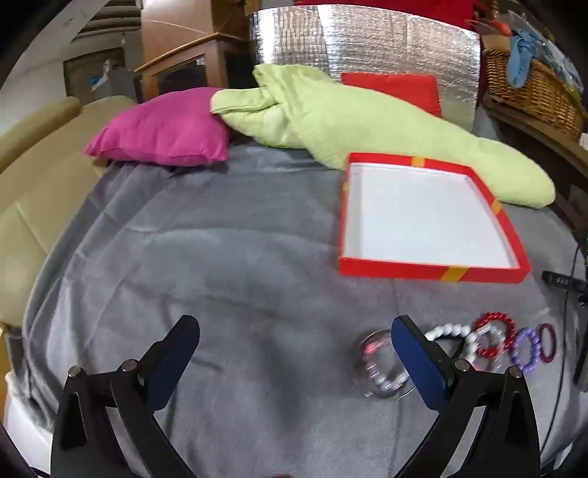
Between the spot at pixel 475,231 and the spot at pixel 311,381, the greater distance from the camera belongs to the spot at pixel 475,231.
Between the spot at pixel 357,271 and the spot at pixel 149,137, the greater distance from the camera belongs to the spot at pixel 149,137.
Between the spot at pixel 273,124 and the spot at pixel 268,377, the greater distance from the camera belongs to the spot at pixel 273,124.
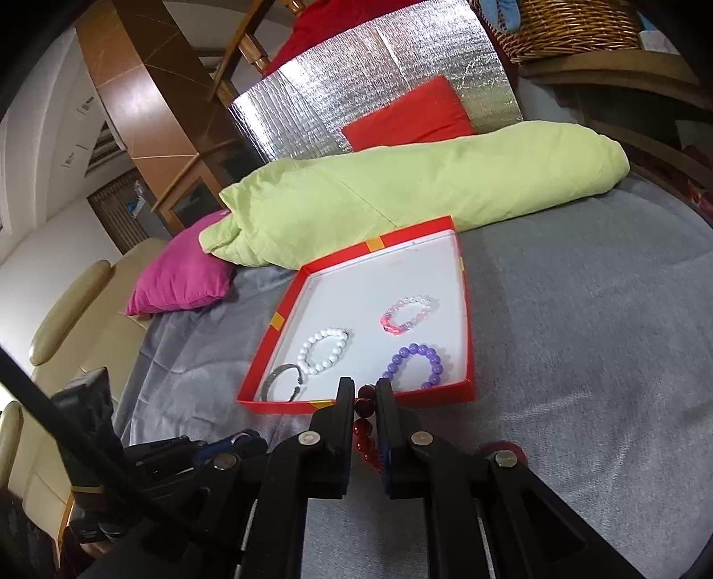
Between the spot at pixel 198,238 and the spot at pixel 179,185, the greater distance from the camera belongs to the spot at pixel 179,185.
Between the spot at pixel 224,307 and the spot at pixel 214,178, the greater distance from the camera belongs to the spot at pixel 214,178.
Between the spot at pixel 347,123 and the spot at pixel 133,397, the greater distance from the camera belongs to the spot at pixel 347,123.
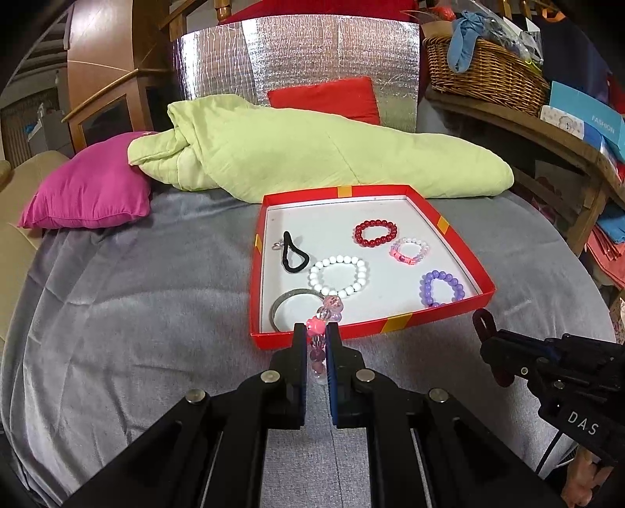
Between the spot at pixel 368,249 and the spot at pixel 180,207, the greater distance from the camera belongs to the spot at pixel 180,207.
Between the spot at pixel 263,346 and the spot at pixel 494,242, the greater distance from the camera belongs to the spot at pixel 494,242.
Between the spot at pixel 452,164 and the spot at pixel 419,340, the greater distance from the camera belongs to the spot at pixel 452,164.
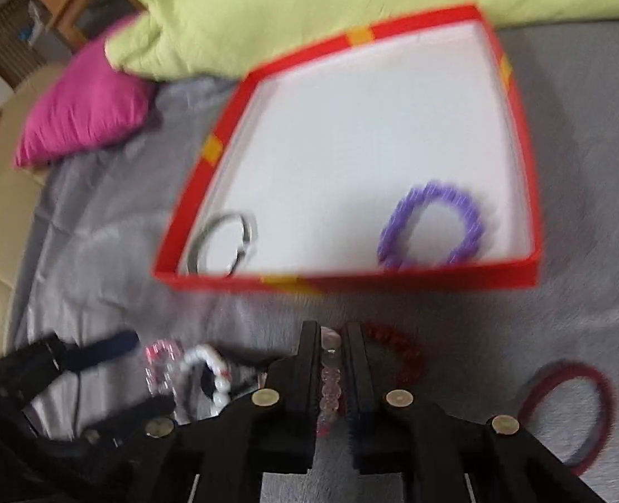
Between the spot at pixel 572,362 and the spot at pixel 280,9, the greater distance from the camera belongs to the spot at pixel 280,9.
Between the spot at pixel 263,56 and the spot at pixel 305,423, the greater distance from the camera belongs to the spot at pixel 263,56.
Between the spot at pixel 547,212 and the spot at pixel 303,225, the greater distance from the camera belongs to the spot at pixel 303,225.
